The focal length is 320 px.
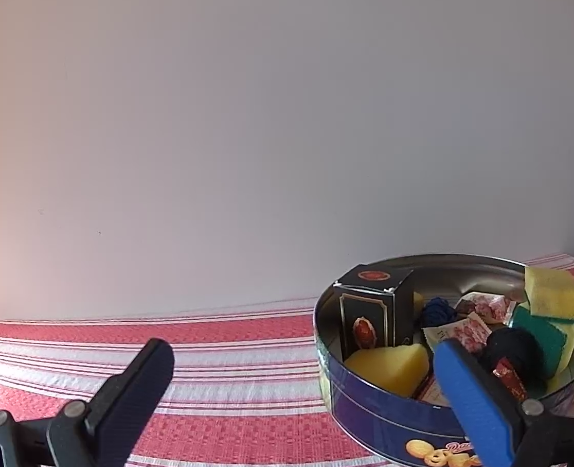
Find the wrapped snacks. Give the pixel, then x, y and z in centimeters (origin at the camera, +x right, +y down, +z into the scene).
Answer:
(471, 329), at (18.3, 9.4, 26.5)

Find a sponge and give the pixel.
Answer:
[551,293]

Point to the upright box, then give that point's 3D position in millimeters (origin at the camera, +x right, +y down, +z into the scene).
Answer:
(371, 316), at (70, 68, 249)

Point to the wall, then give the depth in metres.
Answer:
(261, 105), 0.337 metres

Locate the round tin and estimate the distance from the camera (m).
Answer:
[394, 424], 0.163 m

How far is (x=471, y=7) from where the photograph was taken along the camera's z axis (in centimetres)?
30.5

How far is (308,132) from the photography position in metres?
0.348

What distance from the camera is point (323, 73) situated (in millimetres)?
330

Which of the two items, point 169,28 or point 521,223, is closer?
point 169,28

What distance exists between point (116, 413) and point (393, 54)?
410 millimetres

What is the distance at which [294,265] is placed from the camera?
1.277 feet

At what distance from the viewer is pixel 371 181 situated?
0.366m

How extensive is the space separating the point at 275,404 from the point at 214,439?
0.222 ft

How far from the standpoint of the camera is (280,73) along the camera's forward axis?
1.075ft

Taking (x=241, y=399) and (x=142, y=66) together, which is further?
(x=142, y=66)

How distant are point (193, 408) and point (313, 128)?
0.323 metres

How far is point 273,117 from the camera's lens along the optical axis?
0.342 meters

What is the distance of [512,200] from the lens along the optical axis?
382mm

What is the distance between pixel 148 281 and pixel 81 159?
0.186 m

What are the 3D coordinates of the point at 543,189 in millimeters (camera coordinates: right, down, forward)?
(408, -78, 380)

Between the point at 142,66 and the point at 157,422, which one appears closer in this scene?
the point at 157,422

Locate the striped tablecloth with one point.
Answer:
[230,393]

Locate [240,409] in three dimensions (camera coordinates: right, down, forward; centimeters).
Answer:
(-4.5, 16.3, 26.0)
